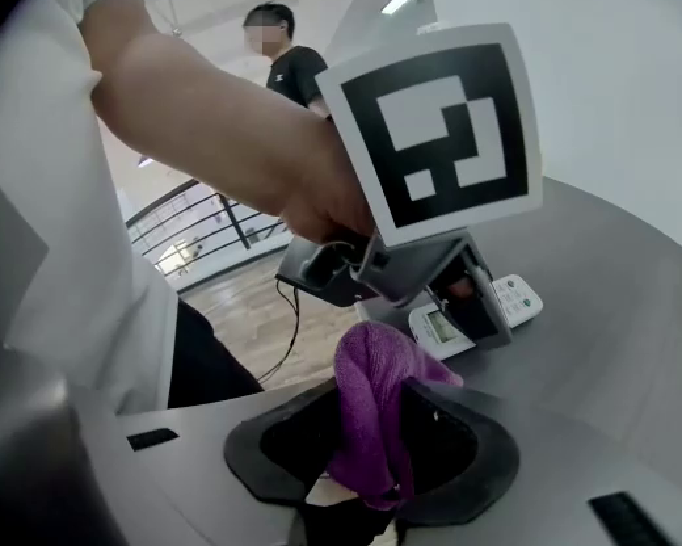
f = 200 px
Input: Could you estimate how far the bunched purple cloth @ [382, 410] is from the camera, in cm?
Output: approx. 7.0 centimeters
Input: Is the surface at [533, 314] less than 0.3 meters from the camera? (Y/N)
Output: Y
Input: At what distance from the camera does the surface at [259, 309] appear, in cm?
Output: approx. 150.5 centimeters
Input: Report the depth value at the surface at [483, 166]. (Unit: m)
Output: approx. 0.062 meters
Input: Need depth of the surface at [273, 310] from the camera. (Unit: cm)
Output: approx. 145.2 centimeters
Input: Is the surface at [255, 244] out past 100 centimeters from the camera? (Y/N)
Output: Y
